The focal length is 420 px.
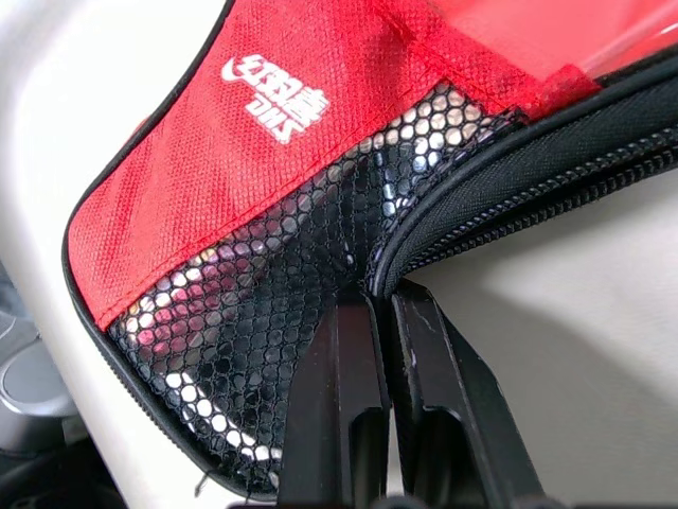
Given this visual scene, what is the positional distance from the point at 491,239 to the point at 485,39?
0.04 m

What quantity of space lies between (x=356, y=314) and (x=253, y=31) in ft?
0.31

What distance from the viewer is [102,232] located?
0.12 metres

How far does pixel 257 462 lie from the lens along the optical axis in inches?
3.62

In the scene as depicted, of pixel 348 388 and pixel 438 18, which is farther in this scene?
pixel 438 18

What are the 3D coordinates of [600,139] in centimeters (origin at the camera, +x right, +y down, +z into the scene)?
(4.5, -1.9, 7.1)

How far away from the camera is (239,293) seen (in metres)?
0.10

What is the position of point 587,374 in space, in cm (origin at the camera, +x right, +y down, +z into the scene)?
(5.3, 2.5, 8.7)

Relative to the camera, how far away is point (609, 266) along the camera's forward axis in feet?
0.29

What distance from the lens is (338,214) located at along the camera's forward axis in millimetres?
98

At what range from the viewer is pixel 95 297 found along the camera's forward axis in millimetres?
114

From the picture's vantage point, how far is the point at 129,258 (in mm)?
114

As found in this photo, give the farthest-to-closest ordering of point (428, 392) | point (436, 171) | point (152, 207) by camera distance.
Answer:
1. point (152, 207)
2. point (436, 171)
3. point (428, 392)

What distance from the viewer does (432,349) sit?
2.75 inches

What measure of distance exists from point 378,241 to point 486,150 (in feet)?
0.10

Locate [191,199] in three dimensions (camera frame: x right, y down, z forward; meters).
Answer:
(-0.037, -0.014, 0.109)

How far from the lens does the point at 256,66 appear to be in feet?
0.38

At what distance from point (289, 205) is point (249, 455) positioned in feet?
0.19

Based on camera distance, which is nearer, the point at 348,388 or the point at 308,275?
the point at 348,388

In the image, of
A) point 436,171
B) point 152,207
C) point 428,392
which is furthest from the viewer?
point 152,207

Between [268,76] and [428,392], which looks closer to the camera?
[428,392]

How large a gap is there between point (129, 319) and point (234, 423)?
1.54 inches
